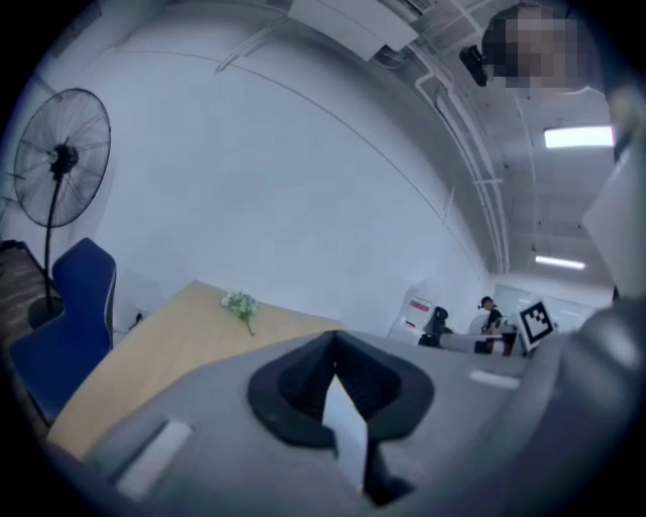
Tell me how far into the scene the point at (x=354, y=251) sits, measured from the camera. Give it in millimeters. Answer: approx. 1161 mm
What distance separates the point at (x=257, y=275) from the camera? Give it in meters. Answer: approx. 0.893 m
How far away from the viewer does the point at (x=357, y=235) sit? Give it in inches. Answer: approx. 45.5 in
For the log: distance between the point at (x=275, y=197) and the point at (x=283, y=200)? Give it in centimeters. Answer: approx. 5.3 cm
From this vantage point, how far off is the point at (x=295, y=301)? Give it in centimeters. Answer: approx. 101.1 cm
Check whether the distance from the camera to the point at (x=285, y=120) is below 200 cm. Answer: yes
